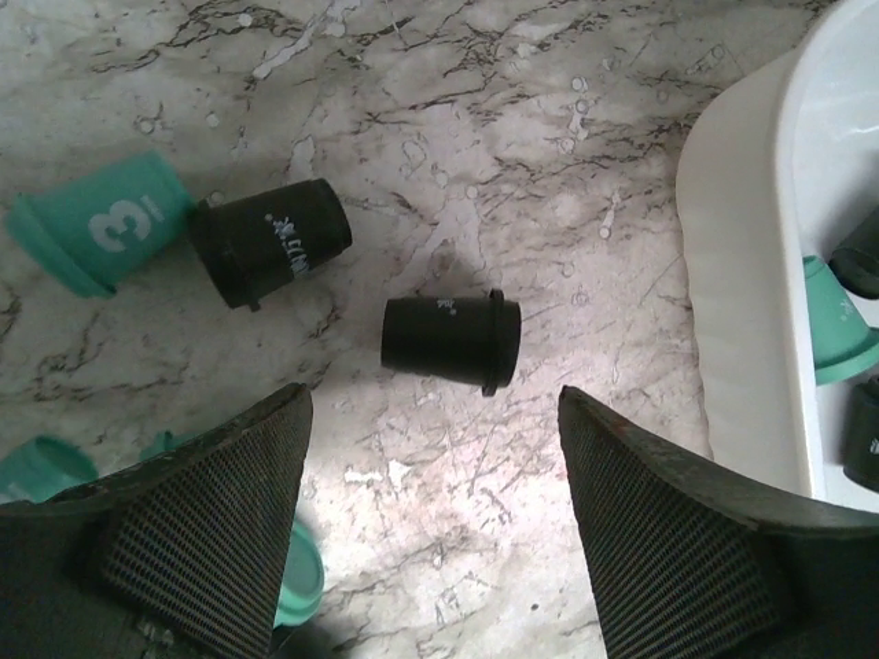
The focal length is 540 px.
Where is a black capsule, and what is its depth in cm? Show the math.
Position in the image: (451, 341)
Endpoints: (382, 336), (520, 345)
Size in the image = √((520 − 382)² + (345 − 336)²) = 138 px
Physical size ≈ 4.4 cm
Depth = focal length × physical size / size in the image = 540 × 4.4 / 138 = 17.2 cm
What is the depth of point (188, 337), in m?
0.18
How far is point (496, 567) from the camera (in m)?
0.21
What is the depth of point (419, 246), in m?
0.19
